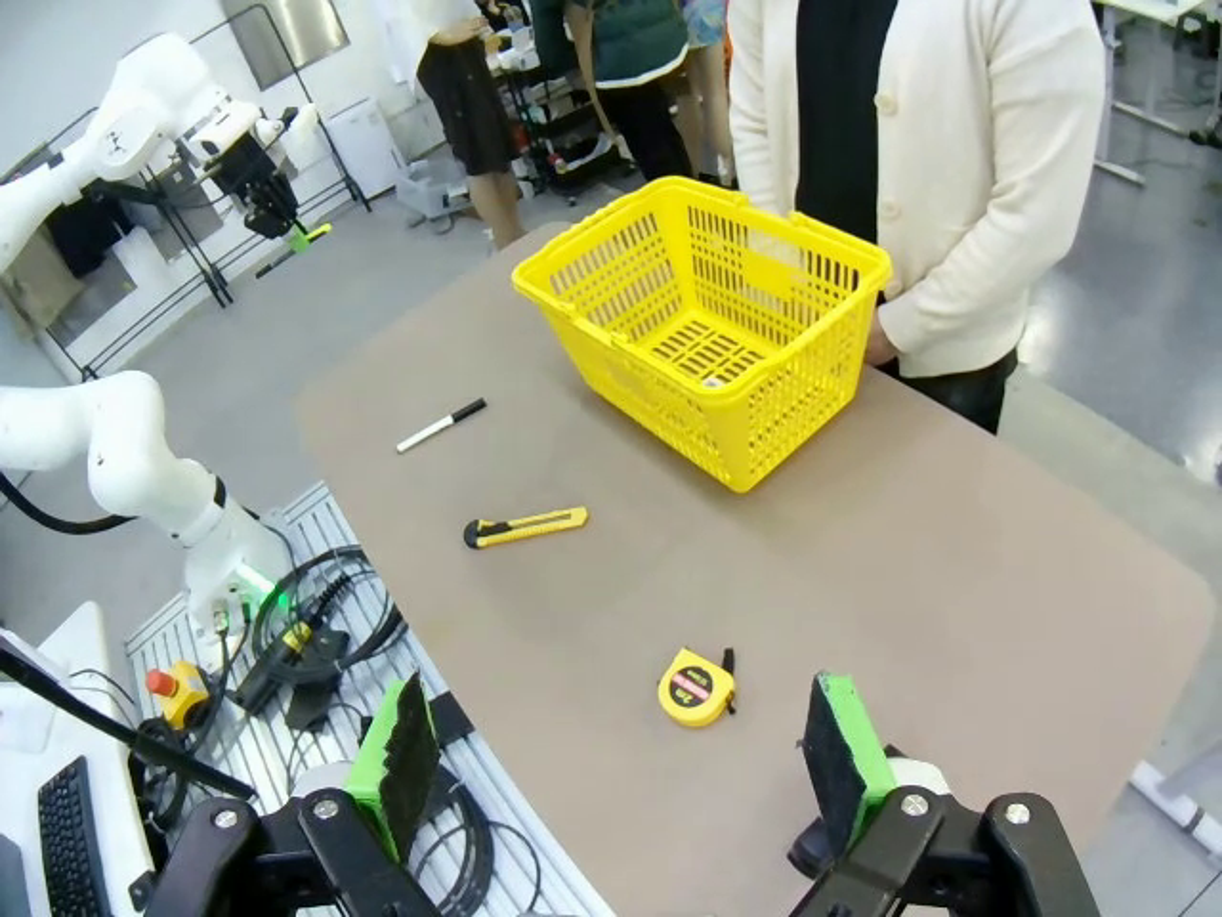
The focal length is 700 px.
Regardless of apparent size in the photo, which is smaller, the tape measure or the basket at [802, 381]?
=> The tape measure.
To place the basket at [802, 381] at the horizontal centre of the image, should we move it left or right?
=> Left.
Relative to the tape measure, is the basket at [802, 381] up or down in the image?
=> Up.
